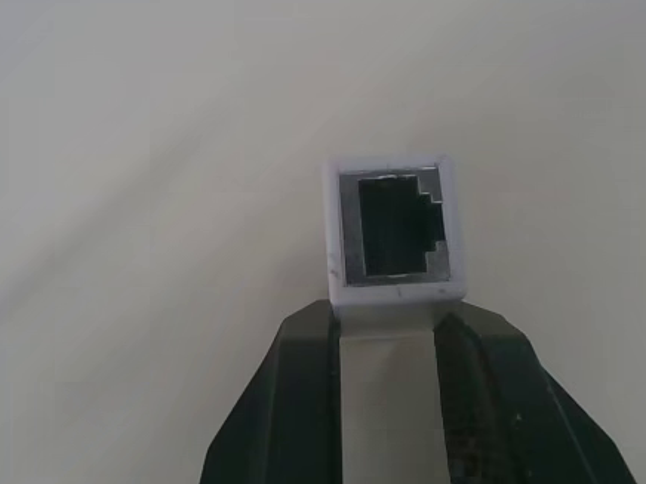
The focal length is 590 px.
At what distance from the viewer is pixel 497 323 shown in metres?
0.081

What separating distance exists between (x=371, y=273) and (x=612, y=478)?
0.042 metres

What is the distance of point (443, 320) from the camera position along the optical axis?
9.3 cm

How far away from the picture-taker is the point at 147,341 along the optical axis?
0.417ft

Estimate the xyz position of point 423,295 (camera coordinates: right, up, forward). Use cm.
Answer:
(1.5, -0.8, 8.4)

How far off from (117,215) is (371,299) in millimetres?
80

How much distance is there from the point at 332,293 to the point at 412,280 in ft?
0.039

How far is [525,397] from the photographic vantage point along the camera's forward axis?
66 mm

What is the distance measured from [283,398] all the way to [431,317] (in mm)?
35

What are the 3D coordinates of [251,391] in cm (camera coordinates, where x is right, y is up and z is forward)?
(-0.9, -1.8, 7.0)

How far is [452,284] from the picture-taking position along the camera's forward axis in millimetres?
84

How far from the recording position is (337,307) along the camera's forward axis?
0.285 ft

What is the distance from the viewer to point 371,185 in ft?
0.294

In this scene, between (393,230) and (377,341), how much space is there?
1.04 inches

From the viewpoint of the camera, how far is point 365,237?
89 millimetres

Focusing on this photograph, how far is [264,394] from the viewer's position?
6.9 cm

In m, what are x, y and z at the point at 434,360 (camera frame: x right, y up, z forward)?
(0.018, -0.019, 0.094)
